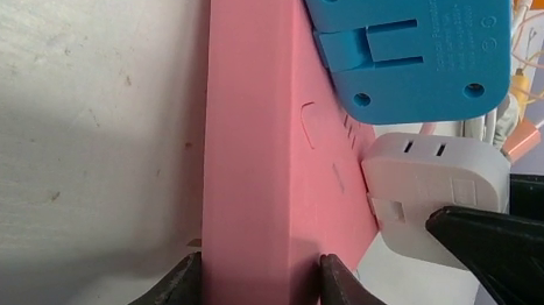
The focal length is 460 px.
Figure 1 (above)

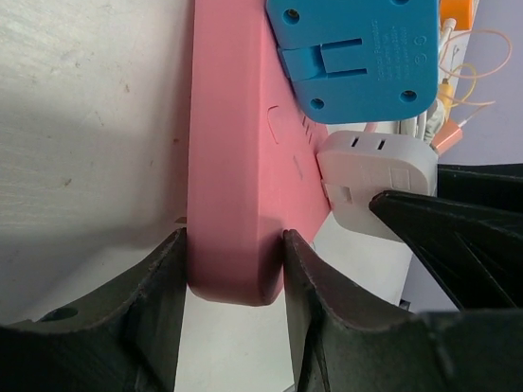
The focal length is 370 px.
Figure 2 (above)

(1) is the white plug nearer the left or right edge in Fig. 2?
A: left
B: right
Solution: B
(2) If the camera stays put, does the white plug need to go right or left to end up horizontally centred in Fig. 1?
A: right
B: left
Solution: B
